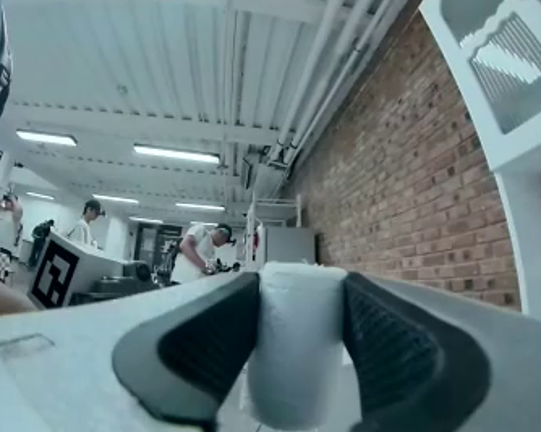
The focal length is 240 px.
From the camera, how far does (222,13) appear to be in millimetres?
1534

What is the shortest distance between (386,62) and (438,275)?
1348mm

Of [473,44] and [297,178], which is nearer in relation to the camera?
[473,44]

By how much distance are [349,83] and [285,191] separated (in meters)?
2.749

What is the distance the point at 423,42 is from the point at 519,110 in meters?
0.960

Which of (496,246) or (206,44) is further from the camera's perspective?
(206,44)

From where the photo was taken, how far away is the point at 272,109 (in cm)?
280.3

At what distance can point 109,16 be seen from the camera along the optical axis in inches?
59.78

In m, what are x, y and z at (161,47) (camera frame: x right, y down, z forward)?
(-1.098, -1.518, 1.892)

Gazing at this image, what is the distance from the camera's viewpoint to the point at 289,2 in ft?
4.283

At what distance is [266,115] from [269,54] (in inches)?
40.18

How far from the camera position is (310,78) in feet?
5.725

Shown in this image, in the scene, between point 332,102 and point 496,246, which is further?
point 332,102

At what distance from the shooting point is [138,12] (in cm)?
149.5

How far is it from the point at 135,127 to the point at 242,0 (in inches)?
93.95

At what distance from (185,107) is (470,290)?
3228 mm

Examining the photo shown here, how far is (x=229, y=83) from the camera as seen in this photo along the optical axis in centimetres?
234.8

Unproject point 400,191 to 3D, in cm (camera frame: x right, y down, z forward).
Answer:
(72.4, -11.1, 125.5)

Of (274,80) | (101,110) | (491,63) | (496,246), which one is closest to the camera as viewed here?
(491,63)

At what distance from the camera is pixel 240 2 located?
1296 millimetres

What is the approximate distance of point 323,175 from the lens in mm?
2523

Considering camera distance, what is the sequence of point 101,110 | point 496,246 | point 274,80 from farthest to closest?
1. point 101,110
2. point 274,80
3. point 496,246

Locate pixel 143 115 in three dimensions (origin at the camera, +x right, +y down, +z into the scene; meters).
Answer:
(-1.783, -1.282, 3.022)
